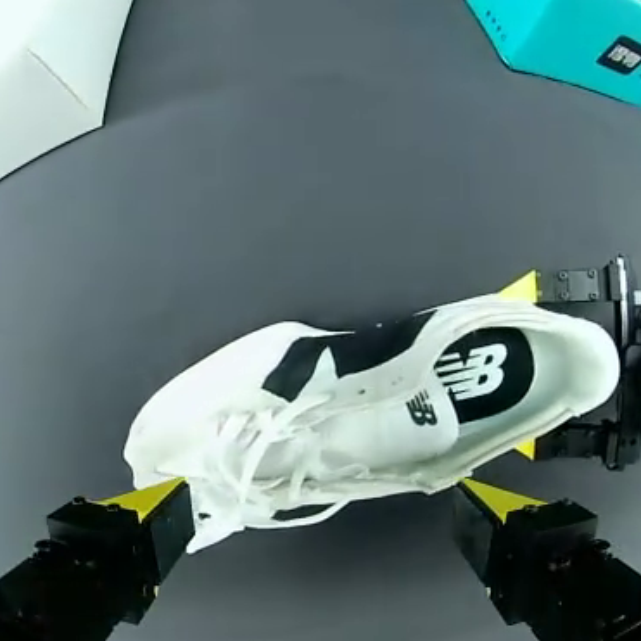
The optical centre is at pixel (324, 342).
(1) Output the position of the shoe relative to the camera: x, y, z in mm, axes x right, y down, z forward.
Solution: (-11, 33, 176)
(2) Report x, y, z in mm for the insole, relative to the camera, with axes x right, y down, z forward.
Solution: (101, 15, 210)
